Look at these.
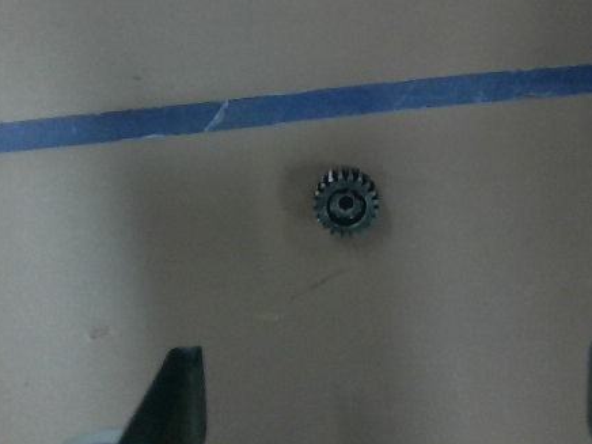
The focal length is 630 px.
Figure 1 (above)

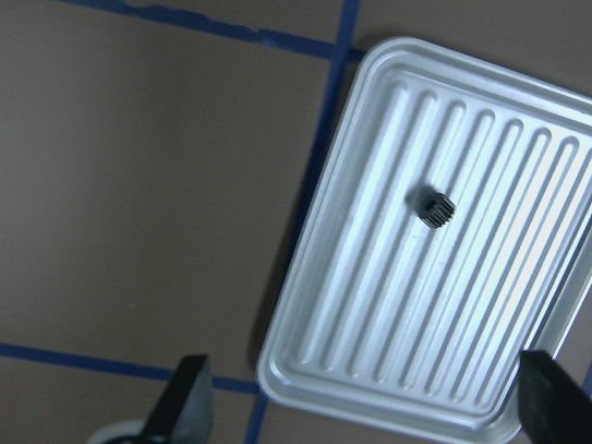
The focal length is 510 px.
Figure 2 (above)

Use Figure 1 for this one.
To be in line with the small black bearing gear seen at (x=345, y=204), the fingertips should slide 1.2 cm to the left.
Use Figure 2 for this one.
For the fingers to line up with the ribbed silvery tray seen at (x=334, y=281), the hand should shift 0.5 cm to the left.
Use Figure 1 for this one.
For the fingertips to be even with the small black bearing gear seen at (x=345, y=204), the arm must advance 5.5 cm.
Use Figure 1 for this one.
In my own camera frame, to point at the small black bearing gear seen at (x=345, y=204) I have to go up.
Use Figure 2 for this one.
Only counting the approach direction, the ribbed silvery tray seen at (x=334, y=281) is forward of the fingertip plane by 18.0 cm.
